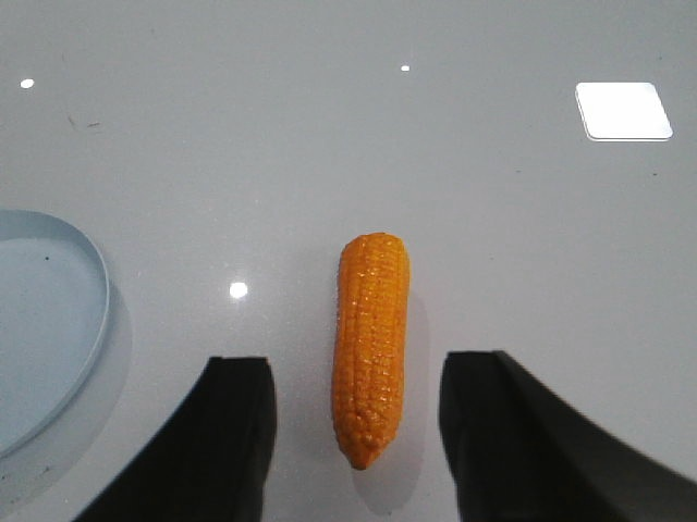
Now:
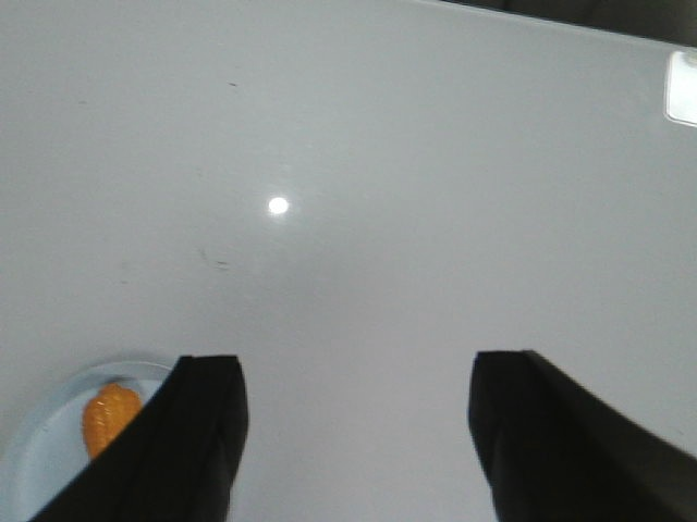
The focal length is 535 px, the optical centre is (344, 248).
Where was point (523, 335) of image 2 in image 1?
[438, 120]
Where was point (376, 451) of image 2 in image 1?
[289, 251]
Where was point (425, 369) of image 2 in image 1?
[334, 168]
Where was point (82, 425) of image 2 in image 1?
out of view
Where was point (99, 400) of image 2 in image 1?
out of view
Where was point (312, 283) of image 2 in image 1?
[194, 121]
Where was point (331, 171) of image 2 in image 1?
[206, 33]
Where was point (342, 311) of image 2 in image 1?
[232, 138]
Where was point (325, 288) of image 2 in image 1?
[209, 123]
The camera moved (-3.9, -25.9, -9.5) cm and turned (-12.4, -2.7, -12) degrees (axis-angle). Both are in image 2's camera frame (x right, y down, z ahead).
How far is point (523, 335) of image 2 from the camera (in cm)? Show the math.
Same point in image 1: (438, 120)
Lens distortion: small
Corrected for the turn = (438, 120) rotated by (12.4, 2.7, 12) degrees = (512, 15)
Disparity in y = 15 - 335 = -320 px
Pixels from centre = 15 - 248 = -233 px
Depth = (focal length * move down - pixels from centre * move ahead) / disparity = (535 * (-25.9) - (-233) * (-9.5)) / (-320) = (-13856.5 - 2213.5) / (-320) = -16070 / (-320) = 50.2 cm
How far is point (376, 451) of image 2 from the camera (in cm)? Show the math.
Same point in image 1: (289, 251)
Lens distortion: small
Corrected for the turn = (289, 251) rotated by (12.4, 2.7, 12) degrees = (326, 125)
Disparity in y = 125 - 451 = -326 px
Pixels from centre = 125 - 248 = -123 px
Depth = (focal length * move down - pixels from centre * move ahead) / disparity = (535 * (-25.9) - (-123) * (-9.5)) / (-326) = (-13856.5 - 1168.5) / (-326) = -15025 / (-326) = 46.1 cm
